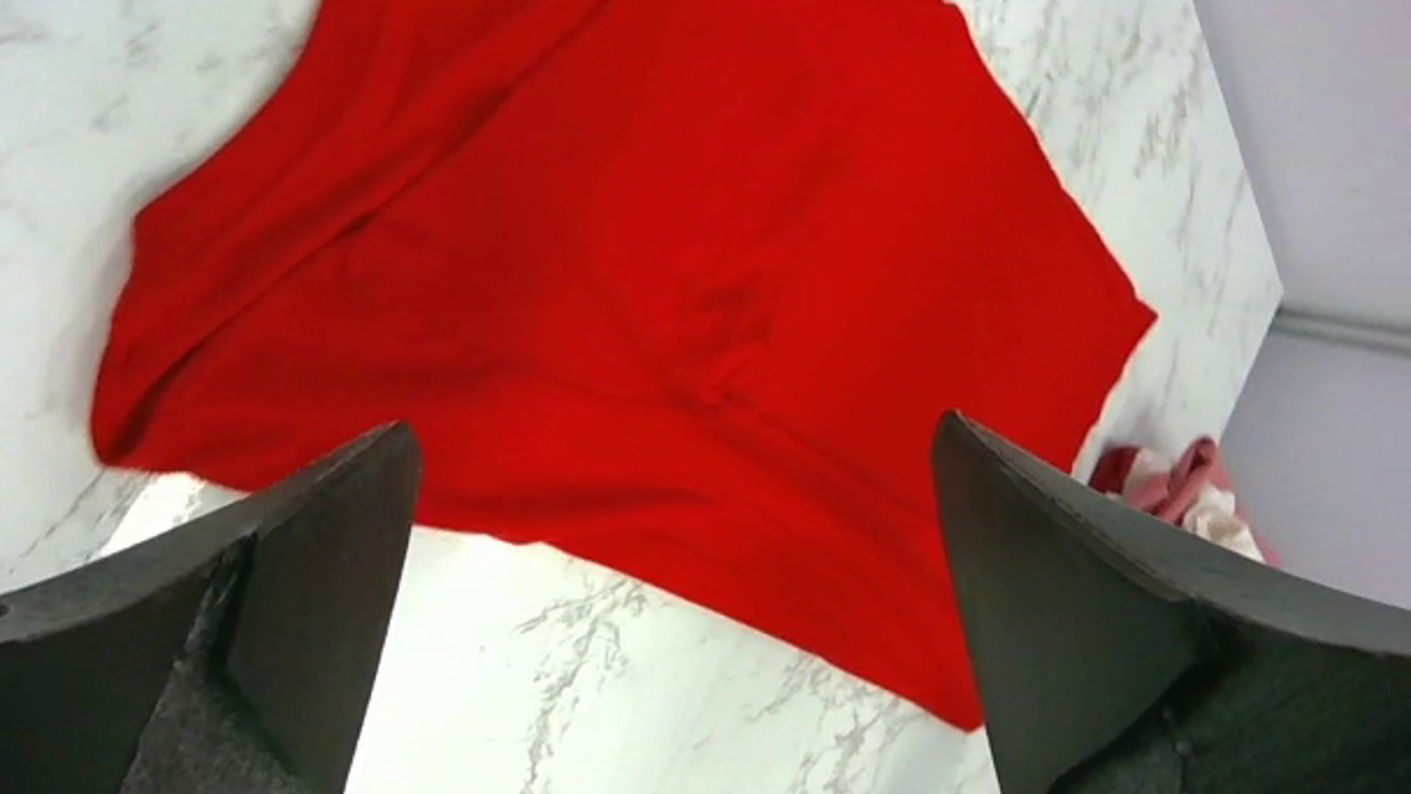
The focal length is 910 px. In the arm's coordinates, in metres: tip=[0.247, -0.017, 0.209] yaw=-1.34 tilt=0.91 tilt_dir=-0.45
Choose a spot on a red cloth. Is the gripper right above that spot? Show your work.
Red cloth: at (639, 189)
Going straight down, the gripper lands at: (299, 281)
Error right in the picture ≈ 0.139 m
Error up in the picture ≈ 0.023 m
Picture right, in the arm's axes = (cos(yaw), sin(yaw)) = (cos(-1.34), sin(-1.34)) = (0.229, -0.973)
Picture up, in the arm's axes = (-sin(yaw), cos(yaw)) = (0.973, 0.229)
Move = error right × picture right + error up × picture up = 0.139 × (0.229, -0.973) + 0.023 × (0.973, 0.229) = (0.054, -0.130) m
Goal = tip + move = (0.247, -0.017) + (0.054, -0.130) = (0.301, -0.147) m
Length of the move = √(0.054² + (-0.130)²) = 0.141 m
Lined up (within 0.02 m)? 0.141 ≥ 0.02, so no
